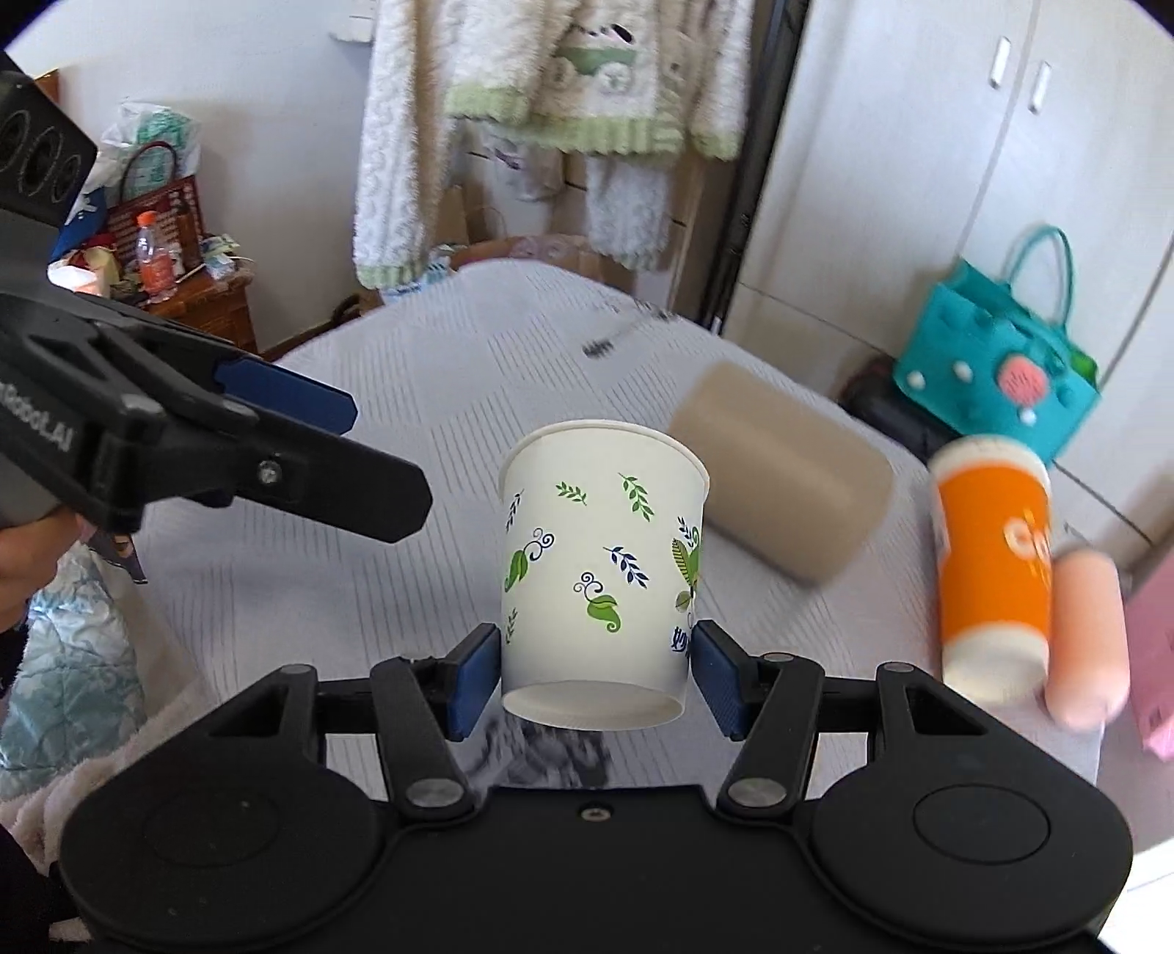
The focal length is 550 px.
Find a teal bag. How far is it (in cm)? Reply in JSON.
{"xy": [980, 362], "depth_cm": 59.5}
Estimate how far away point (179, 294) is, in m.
0.71
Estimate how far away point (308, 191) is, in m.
1.06
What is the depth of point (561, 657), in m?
0.12
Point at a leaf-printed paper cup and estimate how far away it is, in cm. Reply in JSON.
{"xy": [601, 564], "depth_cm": 13.0}
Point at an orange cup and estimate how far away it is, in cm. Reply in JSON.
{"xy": [992, 508], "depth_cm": 23.6}
